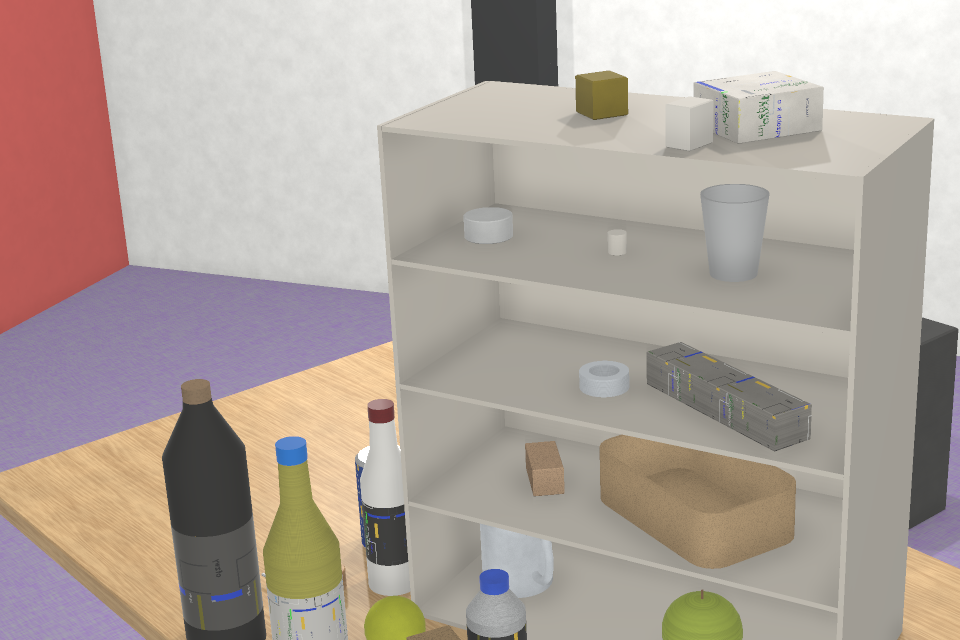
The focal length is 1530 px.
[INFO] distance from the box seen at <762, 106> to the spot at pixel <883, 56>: 295 centimeters
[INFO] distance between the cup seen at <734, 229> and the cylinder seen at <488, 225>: 28 centimeters
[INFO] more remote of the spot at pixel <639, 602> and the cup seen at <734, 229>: the spot at pixel <639, 602>
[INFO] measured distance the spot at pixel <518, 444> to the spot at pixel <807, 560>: 41 centimeters
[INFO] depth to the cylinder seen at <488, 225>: 161 centimeters
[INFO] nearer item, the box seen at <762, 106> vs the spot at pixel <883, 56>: the box seen at <762, 106>
